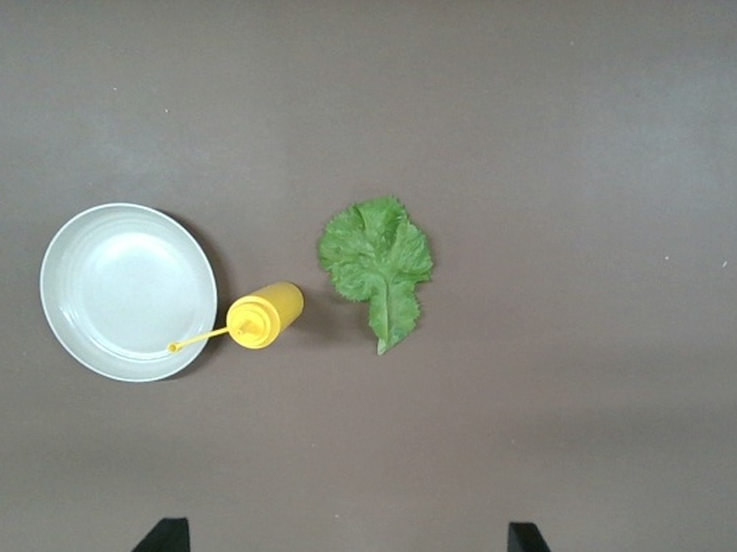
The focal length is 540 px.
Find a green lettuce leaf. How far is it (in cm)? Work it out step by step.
Pixel: (375, 257)
Edges: (346, 211), (417, 318)
Apparent span = √((417 - 346)² + (318 - 211)²) = 128 px
True span ≈ 14.1 cm
Distance = focal length · true span / apparent span = 540 · 14.1 / 128 = 59.5 cm
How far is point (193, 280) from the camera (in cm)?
60.7
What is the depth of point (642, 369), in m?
0.623
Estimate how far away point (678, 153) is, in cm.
57.6
